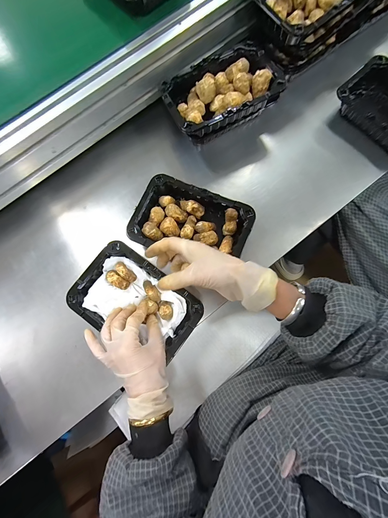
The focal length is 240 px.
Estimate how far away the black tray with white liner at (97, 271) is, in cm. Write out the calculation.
Opposite edges: (86, 268), (184, 341)
True size: about 19.2 cm
Size in pixels = sqrt((184 - 86)^2 + (341 - 268)^2) = 122 px
Distance = focal length * true size / size in pixels = 240 * 19.2 / 122 = 37.8 cm
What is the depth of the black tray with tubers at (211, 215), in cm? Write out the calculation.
Opposite edges: (138, 204), (245, 244)
True size: about 19.3 cm
Size in pixels = sqrt((245 - 138)^2 + (244 - 204)^2) = 114 px
Distance = focal length * true size / size in pixels = 240 * 19.3 / 114 = 40.6 cm
